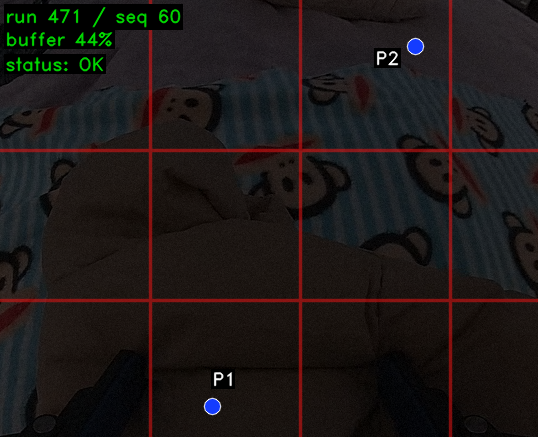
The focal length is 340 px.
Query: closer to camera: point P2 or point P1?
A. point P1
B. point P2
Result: A
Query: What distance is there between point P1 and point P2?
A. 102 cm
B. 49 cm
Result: B
